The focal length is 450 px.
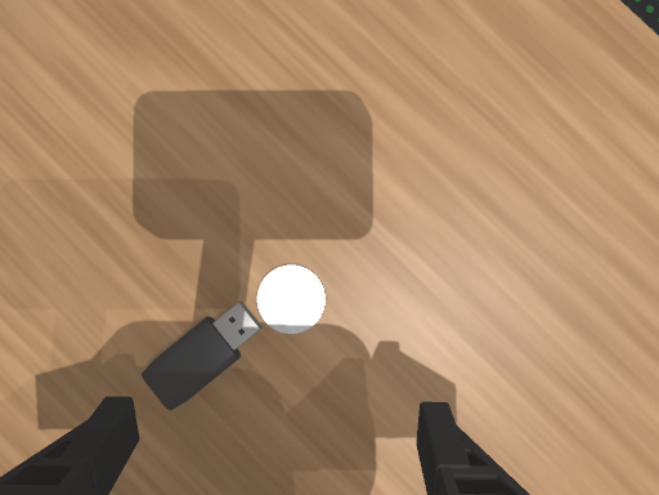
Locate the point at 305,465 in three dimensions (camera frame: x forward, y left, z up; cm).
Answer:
(16.0, 0.8, -7.7)

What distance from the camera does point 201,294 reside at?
164mm

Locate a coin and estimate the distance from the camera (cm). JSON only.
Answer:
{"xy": [291, 299], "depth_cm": 16.1}

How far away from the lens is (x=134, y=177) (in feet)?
0.546

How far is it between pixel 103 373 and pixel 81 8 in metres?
0.135

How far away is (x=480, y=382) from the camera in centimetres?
16.0

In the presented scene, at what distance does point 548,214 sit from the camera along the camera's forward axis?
0.532ft

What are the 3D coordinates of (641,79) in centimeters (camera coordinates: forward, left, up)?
(16.4, -11.3, 6.1)

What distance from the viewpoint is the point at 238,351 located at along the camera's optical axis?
0.161 metres

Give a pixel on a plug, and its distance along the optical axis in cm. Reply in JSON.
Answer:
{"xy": [200, 356], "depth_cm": 15.5}

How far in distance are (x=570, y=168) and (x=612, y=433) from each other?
94 millimetres

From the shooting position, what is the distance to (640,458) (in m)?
0.158

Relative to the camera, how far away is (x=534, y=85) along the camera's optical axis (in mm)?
164

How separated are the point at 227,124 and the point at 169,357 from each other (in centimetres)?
8.6

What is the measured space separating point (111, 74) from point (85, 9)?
2.7cm

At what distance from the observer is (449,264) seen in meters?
0.162
